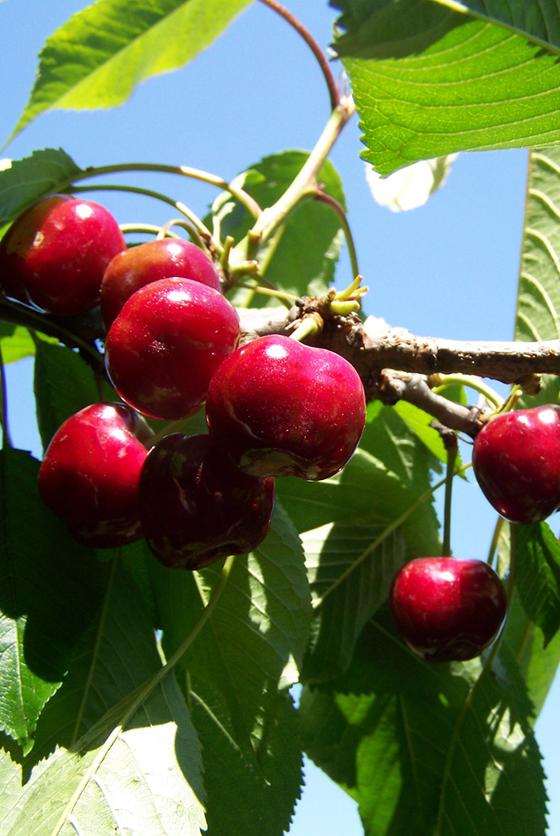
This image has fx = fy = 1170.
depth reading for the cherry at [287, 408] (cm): 17
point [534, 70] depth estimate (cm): 17
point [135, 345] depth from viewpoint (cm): 18
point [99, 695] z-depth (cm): 20
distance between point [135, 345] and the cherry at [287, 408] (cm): 3
